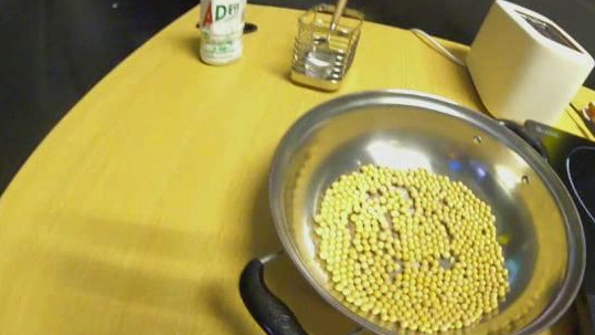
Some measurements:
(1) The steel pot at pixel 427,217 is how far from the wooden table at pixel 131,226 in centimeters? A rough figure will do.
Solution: My estimate is 26 cm.
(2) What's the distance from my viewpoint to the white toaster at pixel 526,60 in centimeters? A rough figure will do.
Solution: Its depth is about 37 cm.
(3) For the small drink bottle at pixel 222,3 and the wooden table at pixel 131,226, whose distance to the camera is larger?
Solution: I think the small drink bottle.
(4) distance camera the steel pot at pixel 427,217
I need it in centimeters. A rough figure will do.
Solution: It's 30 cm away.
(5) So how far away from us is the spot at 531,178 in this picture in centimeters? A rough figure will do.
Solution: The camera is 29 cm from the spot at 531,178.
